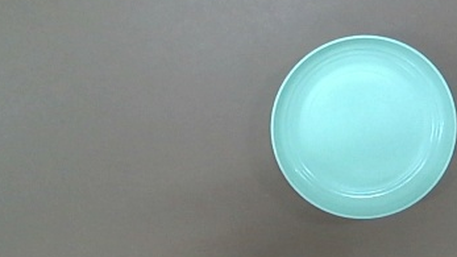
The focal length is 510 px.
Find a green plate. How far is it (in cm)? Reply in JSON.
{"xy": [364, 127], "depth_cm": 56.3}
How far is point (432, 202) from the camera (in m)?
0.577
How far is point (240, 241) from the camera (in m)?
0.582
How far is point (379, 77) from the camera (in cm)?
55.5
